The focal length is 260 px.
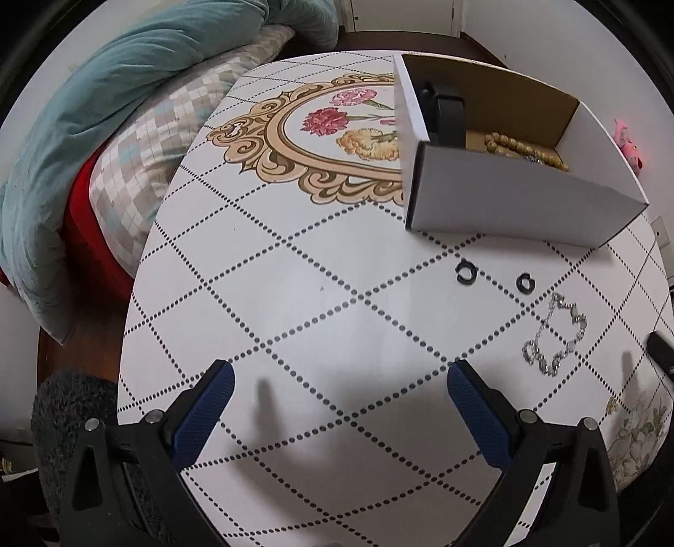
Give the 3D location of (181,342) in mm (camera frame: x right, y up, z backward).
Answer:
(-109, -39, -151)

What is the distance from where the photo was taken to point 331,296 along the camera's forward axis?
14.9 cm

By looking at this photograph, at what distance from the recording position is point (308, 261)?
158mm

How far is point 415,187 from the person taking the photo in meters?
0.118

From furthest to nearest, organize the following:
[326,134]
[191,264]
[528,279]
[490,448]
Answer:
[326,134] > [191,264] > [528,279] > [490,448]

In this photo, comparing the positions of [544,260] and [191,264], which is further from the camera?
[191,264]

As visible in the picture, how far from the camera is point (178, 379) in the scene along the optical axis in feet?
0.467

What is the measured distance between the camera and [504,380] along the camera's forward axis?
0.391 feet

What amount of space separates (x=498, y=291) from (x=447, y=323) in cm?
4.0

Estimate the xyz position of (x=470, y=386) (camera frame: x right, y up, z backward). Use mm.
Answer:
(51, -40, -86)

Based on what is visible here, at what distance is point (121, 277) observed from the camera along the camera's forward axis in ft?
0.922

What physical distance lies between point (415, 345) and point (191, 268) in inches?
6.37

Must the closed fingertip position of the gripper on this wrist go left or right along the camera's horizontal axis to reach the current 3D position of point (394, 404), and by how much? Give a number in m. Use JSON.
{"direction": "right", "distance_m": 0.030}

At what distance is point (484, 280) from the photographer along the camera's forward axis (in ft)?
0.459

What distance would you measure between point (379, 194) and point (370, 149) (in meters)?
0.048

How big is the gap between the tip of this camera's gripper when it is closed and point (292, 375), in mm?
31

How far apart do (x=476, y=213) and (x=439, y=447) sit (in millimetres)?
133

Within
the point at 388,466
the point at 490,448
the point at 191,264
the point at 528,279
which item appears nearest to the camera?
the point at 490,448

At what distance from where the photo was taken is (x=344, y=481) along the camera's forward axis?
113 mm

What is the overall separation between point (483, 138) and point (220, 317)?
0.837 ft

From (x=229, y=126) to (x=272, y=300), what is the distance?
21.5cm

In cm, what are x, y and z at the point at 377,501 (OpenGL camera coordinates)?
(2.1, -12.1, -10.6)

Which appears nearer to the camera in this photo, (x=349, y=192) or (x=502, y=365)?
(x=502, y=365)

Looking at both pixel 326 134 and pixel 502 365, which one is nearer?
pixel 502 365

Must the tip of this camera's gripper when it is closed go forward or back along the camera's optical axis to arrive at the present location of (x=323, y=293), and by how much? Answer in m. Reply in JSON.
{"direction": "forward", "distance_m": 0.020}

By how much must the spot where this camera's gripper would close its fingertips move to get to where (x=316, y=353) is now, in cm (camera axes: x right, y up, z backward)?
(-1.2, -0.3, -0.9)

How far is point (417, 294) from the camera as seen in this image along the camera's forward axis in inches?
5.63
